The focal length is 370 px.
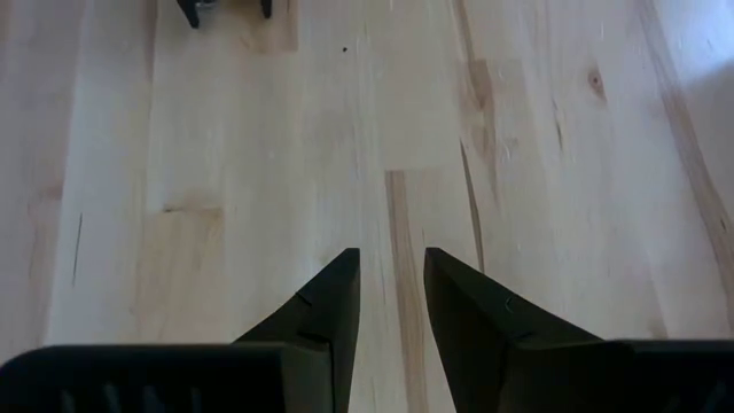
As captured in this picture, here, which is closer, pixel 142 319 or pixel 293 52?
pixel 142 319

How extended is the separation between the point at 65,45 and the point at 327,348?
269 mm

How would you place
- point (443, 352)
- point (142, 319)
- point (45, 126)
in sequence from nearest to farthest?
1. point (443, 352)
2. point (142, 319)
3. point (45, 126)

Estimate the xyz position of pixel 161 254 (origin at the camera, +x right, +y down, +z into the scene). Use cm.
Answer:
(-10.6, 2.7, 19.3)

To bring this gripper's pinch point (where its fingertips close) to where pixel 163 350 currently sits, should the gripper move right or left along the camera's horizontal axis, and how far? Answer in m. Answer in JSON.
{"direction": "left", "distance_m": 0.029}

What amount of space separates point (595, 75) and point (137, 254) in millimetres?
274

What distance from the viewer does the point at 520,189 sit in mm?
198

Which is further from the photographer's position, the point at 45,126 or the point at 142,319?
the point at 45,126

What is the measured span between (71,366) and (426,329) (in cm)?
16.7

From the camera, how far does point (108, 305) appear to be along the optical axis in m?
0.187

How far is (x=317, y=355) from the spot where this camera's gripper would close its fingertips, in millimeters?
61

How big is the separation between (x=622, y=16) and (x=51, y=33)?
0.348m

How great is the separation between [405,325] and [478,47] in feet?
0.536

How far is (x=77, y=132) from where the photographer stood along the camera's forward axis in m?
0.210

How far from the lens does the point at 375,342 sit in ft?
0.595

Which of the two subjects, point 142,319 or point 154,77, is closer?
point 142,319

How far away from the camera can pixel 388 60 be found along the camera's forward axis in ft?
0.714

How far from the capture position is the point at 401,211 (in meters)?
0.197

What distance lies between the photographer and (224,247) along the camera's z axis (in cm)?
19.4

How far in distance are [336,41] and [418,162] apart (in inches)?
3.49

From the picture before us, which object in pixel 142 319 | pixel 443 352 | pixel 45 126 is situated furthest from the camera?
pixel 45 126

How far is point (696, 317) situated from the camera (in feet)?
0.597

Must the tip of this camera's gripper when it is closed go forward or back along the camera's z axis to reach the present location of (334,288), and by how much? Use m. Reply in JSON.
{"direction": "back", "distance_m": 0.032}

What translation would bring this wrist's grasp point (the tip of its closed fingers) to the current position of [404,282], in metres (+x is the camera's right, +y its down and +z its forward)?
(0.009, 0.022, 0.079)

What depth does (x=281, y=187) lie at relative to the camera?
20.1 cm

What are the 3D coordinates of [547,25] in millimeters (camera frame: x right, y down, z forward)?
(110, -107, 222)

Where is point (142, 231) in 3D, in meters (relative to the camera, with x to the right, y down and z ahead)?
(-0.118, 0.015, 0.196)
